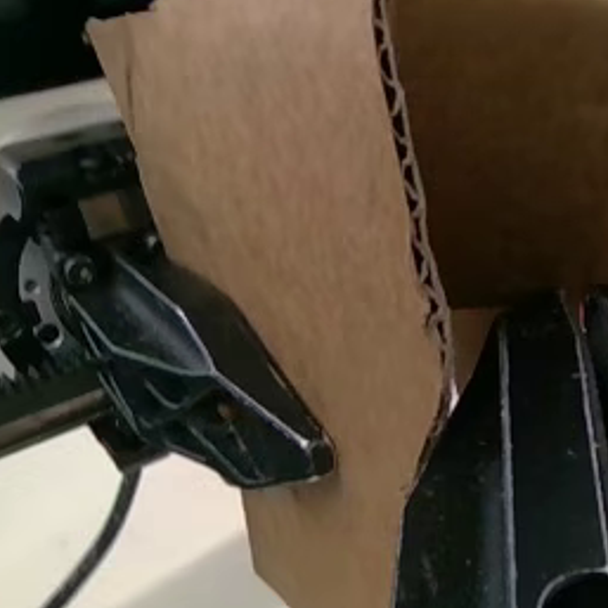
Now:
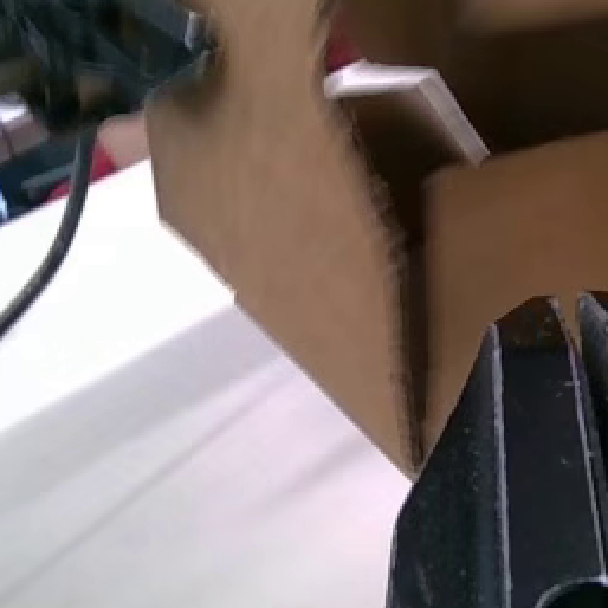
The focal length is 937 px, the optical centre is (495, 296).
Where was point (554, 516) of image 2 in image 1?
on the gripper
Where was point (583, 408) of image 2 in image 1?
on the gripper
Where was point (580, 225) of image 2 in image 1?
out of view
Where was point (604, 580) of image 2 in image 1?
on the gripper
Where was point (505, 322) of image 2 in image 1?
on the gripper
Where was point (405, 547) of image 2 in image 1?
on the gripper
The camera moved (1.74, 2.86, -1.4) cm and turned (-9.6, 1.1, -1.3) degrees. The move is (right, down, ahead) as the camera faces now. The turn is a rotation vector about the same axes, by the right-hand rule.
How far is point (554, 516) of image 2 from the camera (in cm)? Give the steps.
In image 1: it moves with the camera, so can't triangulate
Depth ~ 6.3 cm
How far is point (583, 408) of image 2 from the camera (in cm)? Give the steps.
In image 1: it moves with the camera, so can't triangulate
Depth ~ 7.2 cm
